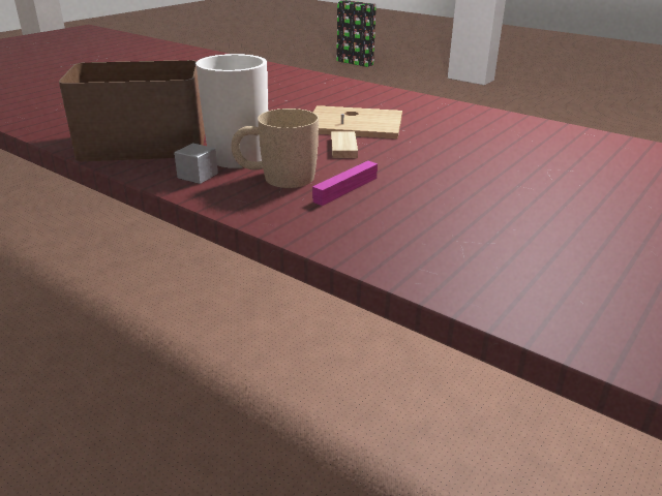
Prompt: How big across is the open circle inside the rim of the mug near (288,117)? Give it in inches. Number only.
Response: 2.7

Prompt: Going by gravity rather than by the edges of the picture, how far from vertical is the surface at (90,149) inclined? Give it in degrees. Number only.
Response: 0

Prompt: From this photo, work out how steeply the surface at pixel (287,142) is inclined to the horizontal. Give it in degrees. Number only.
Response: 89

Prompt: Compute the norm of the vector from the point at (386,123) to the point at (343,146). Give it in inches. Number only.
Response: 4.7

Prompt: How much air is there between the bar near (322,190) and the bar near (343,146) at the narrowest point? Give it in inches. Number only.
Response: 2.3

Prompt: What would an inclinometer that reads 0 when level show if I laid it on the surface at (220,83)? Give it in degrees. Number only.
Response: 89

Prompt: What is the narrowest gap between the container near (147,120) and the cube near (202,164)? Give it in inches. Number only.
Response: 1.6

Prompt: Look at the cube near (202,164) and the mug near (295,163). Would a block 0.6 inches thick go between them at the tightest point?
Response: Yes

